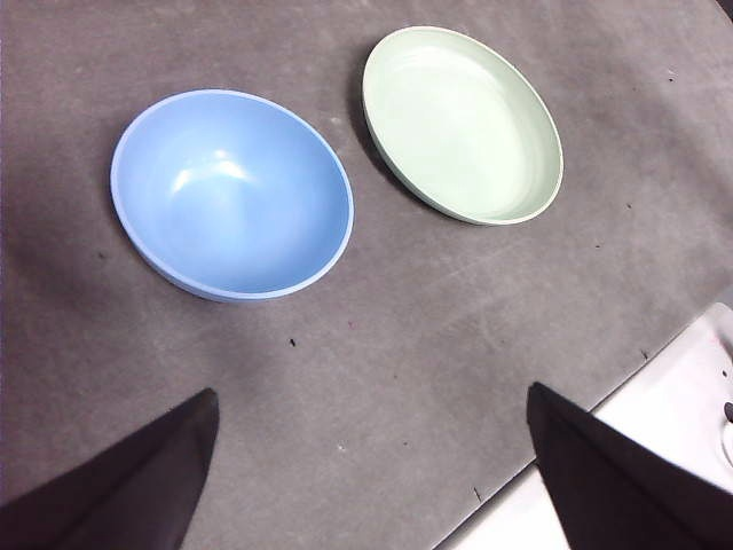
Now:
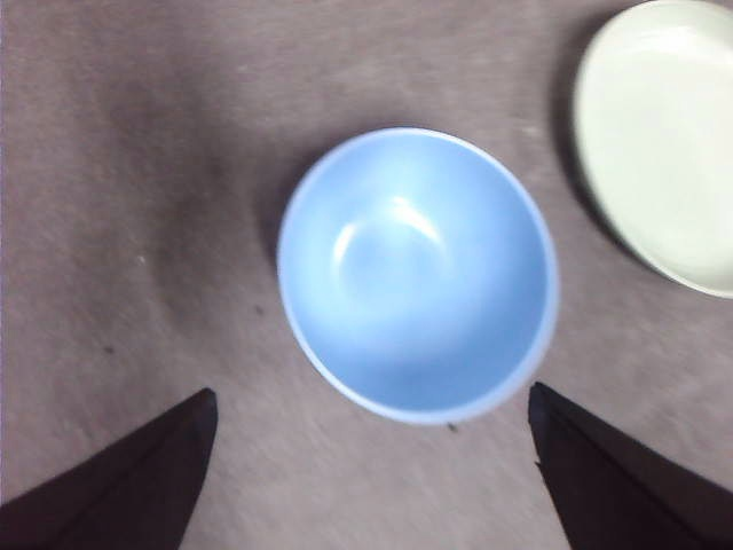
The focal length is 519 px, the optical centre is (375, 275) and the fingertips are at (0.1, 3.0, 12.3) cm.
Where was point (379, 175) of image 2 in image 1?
[200, 132]
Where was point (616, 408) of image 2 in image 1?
[430, 319]
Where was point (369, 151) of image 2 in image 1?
[185, 106]
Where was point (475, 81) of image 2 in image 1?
[285, 84]
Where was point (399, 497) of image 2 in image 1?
[250, 403]
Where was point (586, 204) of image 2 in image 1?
[386, 172]
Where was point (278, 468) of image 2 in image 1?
[127, 385]
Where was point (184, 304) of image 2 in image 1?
[27, 252]
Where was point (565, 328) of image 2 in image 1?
[381, 261]
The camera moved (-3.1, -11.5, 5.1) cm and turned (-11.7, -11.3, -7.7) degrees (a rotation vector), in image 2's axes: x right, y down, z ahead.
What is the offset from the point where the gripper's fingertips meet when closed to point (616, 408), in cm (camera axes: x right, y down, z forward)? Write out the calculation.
Same point in image 1: (430, 319)
Lens distortion: small
With the camera's turn undone = (430, 319) rotated by (11.7, 11.3, 7.7) degrees = (538, 227)
Parallax in y = 227 - 408 = -181 px
Pixels from centre = 227 - 275 = -48 px
Depth = (focal length * move down - pixels from centre * move ahead) / parallax = (519 * (-11.5) - (-48) * 5.1) / (-181) = (-5968.5 - (-244.8)) / (-181) = -5723.7 / (-181) = 31.6 cm
Right of the camera = (x - centre x) * depth / focal length = (616 - 375) * 31.6 / 519 = 14.7 cm
Down from the camera = (y - centre y) * depth / focal length = (408 - 275) * 31.6 / 519 = 8.1 cm
Offset = (right, down, depth) - fingertips = (14.7, 8.1, 31.6) - (0.1, 3.0, 12.3) = (14.6, 5.1, 19.3) cm
Between the fingers? no
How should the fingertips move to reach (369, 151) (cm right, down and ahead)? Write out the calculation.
Same point in image 1: (185, 106)
Lens distortion: small
With the camera's turn undone = (185, 106) rotated by (11.7, 11.3, 7.7) degrees = (314, -29)
Parallax in y = -29 - 151 = -180 px
Pixels from centre = -29 - 275 = -304 px
Depth = (focal length * move down - pixels from centre * move ahead) / parallax = (519 * (-11.5) - (-304) * 5.1) / (-180) = (-5968.5 - (-1550.4)) / (-180) = -4418.1 / (-180) = 24.5 cm
Right of the camera = (x - centre x) * depth / focal length = (369 - 375) * 24.5 / 519 = -0.3 cm
Down from the camera = (y - centre y) * depth / focal length = (151 - 275) * 24.5 / 519 = -5.9 cm
Offset = (right, down, depth) - fingertips = (-0.3, -5.9, 24.5) - (0.1, 3.0, 12.3) = (-0.4, -8.9, 12.2) cm
Between the fingers? no
